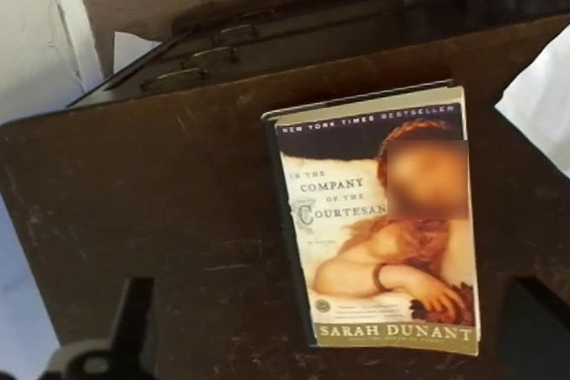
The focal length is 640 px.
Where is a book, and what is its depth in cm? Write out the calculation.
Pixel: (369, 160)
Endpoints: (284, 234), (471, 217)
Apparent size = √((471 − 284)² + (234 − 217)²) = 188 px
True size ≈ 15.0 cm
Depth = focal length × true size / apparent size = 640 × 15.0 / 188 = 51.1 cm
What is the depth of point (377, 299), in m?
0.538
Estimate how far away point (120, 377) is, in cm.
11.2
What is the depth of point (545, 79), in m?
0.459
